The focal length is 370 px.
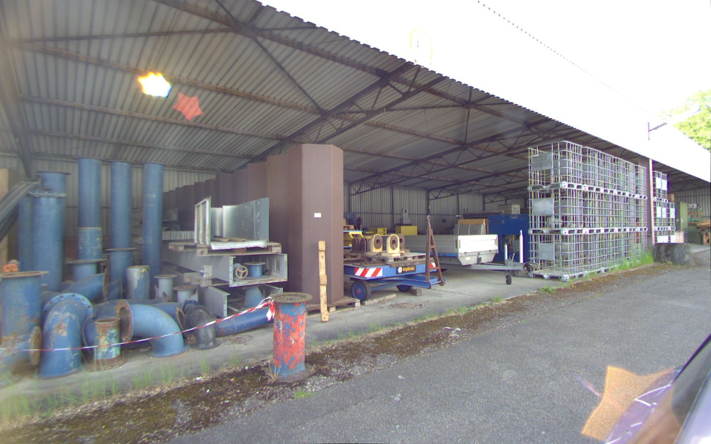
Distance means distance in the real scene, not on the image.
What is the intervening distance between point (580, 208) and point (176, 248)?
36.6ft

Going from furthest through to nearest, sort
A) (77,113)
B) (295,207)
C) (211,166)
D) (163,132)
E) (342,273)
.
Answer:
(211,166) > (163,132) > (77,113) > (342,273) > (295,207)

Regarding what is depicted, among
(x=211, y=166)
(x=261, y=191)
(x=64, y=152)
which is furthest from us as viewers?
(x=211, y=166)

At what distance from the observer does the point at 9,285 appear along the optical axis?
12.0 feet

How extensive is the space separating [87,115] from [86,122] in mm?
613

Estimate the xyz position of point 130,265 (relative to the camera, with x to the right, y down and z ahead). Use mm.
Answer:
(-3564, 749, 5954)

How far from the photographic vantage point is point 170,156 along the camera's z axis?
15.6 metres

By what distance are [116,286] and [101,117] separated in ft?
26.3

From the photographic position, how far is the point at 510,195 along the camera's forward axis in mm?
35029

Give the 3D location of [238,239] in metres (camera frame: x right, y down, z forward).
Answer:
(-1.82, 0.33, 5.96)

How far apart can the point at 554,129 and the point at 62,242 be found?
47.7 feet

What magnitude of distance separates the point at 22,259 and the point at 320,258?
4.23m

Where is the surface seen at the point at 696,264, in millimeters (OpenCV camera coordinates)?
(11964, 1551, 12741)

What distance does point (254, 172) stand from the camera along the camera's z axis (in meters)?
7.60

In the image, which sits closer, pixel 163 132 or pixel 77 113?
pixel 77 113

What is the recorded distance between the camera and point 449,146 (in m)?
17.3

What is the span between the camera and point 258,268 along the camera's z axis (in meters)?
5.50

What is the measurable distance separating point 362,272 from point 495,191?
92.0 ft

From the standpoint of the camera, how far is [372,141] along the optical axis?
15550 millimetres

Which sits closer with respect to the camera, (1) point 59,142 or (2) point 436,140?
(1) point 59,142

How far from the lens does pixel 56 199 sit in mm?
5098

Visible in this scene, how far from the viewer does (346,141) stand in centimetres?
1526

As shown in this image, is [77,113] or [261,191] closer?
[261,191]
